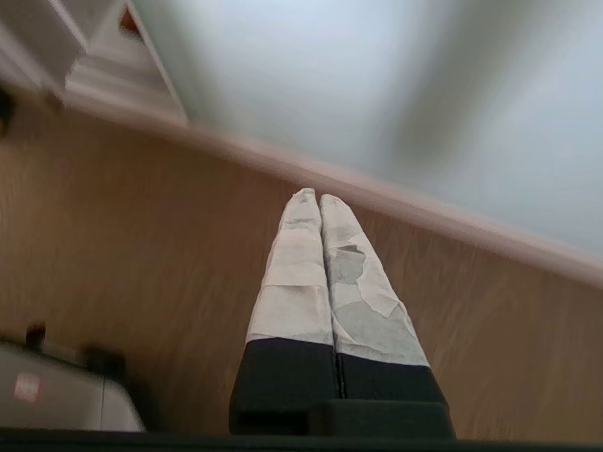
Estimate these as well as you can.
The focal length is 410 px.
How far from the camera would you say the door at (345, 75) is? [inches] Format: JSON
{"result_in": 20}
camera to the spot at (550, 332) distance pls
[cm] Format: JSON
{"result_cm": 79}
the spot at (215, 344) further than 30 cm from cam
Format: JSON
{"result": true}
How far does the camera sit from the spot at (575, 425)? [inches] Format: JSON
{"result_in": 30}
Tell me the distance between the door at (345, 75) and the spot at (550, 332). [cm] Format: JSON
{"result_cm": 64}
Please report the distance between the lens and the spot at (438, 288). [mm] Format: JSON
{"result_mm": 799}
